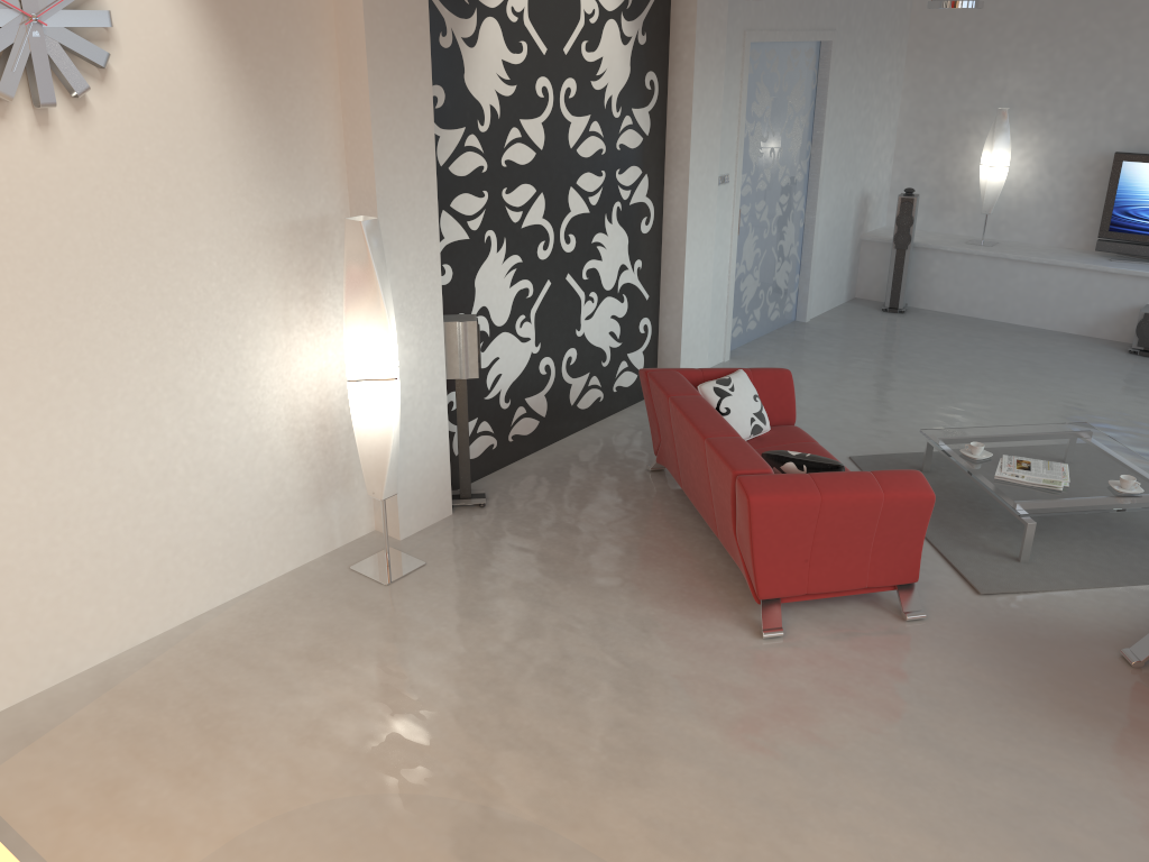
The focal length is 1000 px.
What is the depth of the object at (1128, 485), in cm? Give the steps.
Endpoints: (1108, 483), (1140, 484)
Physical size ≈ 17.4 cm
Size in the image = √((1140 - 1108)² + (484 - 483)²) = 32 px
Distance = focal length × physical size / size in the image = 1000 × 17.4 / 32 = 543.8 cm
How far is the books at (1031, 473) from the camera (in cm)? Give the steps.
Endpoints: (996, 467), (1069, 478)
Physical size ≈ 40.6 cm
Size in the image = √((1069 - 996)² + (478 - 467)²) = 74 px
Distance = focal length × physical size / size in the image = 1000 × 40.6 / 74 = 548.6 cm
